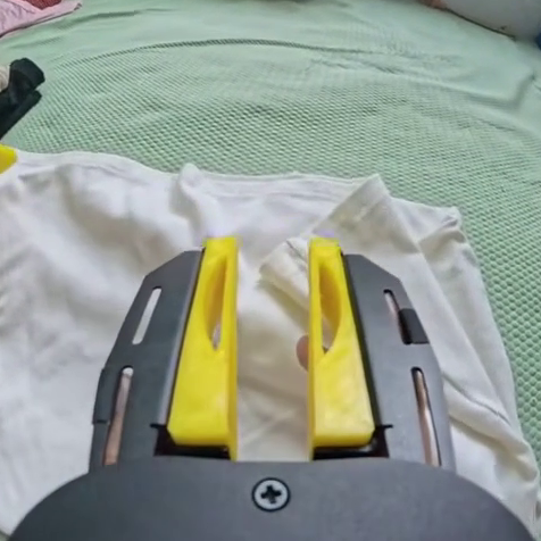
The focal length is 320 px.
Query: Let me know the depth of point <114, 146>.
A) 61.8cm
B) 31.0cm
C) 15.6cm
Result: B
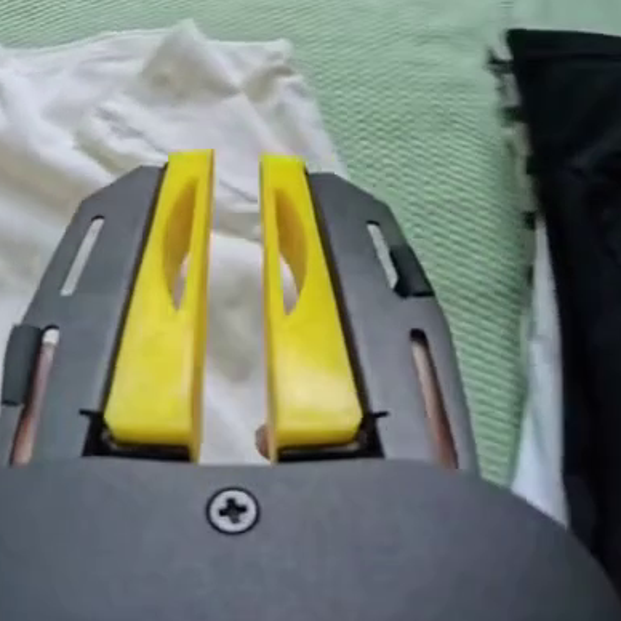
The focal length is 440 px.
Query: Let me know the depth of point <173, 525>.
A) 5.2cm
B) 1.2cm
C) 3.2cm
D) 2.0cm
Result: A
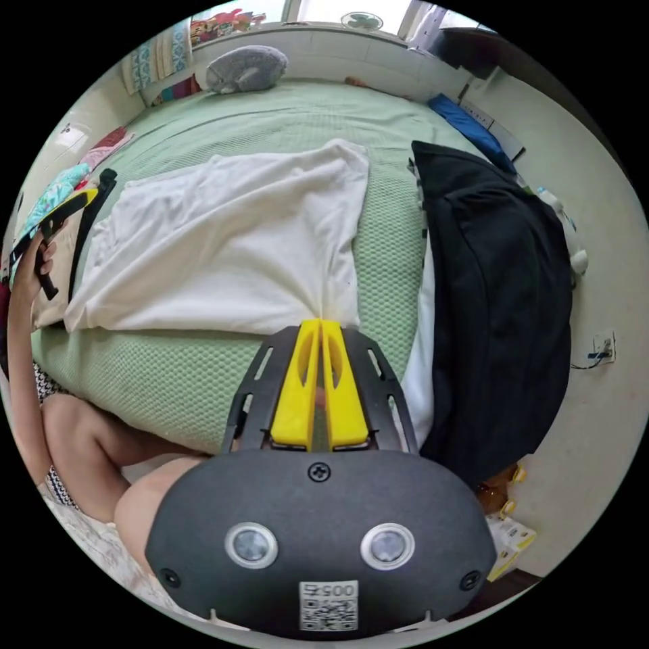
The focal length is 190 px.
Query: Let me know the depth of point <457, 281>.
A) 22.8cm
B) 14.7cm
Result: B
